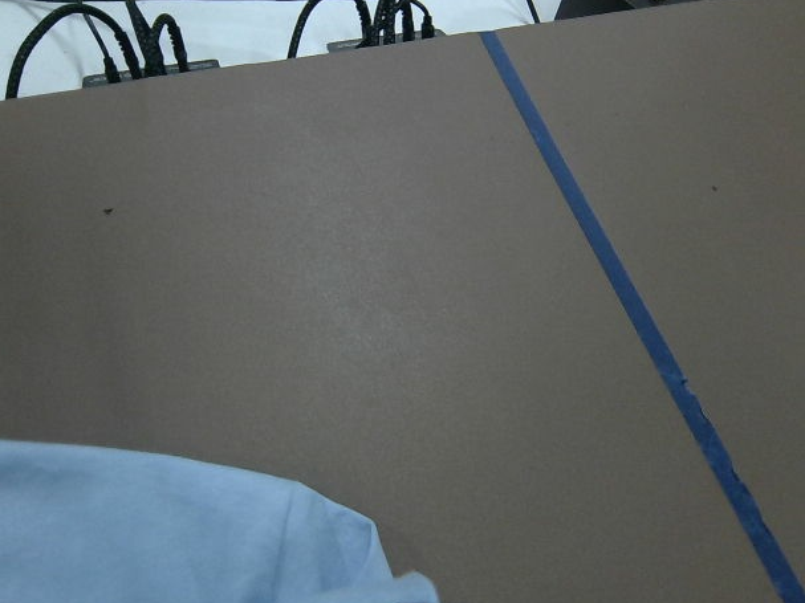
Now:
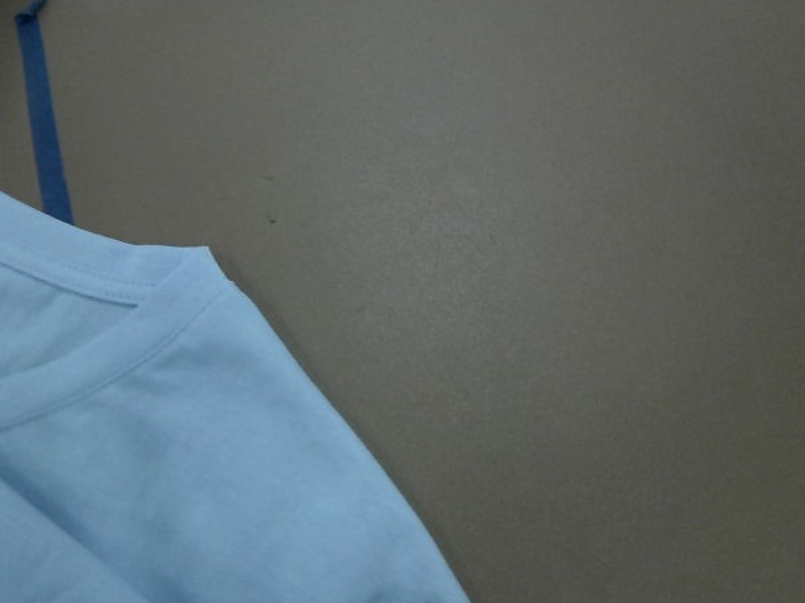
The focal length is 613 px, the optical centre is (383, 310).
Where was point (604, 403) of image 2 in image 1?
out of view
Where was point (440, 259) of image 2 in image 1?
out of view
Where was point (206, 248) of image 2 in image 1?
out of view
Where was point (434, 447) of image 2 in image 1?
out of view
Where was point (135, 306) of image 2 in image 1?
out of view
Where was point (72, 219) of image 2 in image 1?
out of view
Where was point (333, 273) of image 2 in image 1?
out of view
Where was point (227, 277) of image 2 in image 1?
out of view
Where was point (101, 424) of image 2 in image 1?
out of view
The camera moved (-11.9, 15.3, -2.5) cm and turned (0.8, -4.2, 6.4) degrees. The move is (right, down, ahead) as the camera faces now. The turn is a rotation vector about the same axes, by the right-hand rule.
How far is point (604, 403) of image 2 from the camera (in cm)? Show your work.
In image 1: out of view, so can't triangulate
Depth ≈ 19.1 cm
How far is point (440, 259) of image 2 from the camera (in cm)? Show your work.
In image 1: out of view, so can't triangulate
Depth ≈ 21.9 cm
